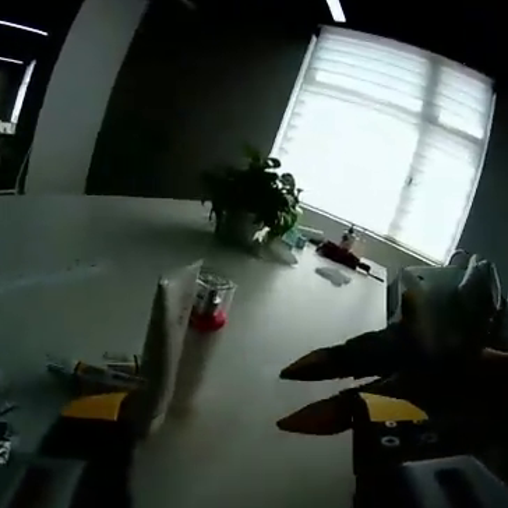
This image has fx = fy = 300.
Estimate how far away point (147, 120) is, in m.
2.89
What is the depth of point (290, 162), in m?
2.46
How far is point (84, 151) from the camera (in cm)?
255.0
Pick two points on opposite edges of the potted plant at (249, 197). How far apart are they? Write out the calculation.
True span ≈ 31.8 cm
Edges: (228, 166), (276, 236)
Span in the image = sqrt((276 - 228)^2 + (236 - 166)^2) = 85 px
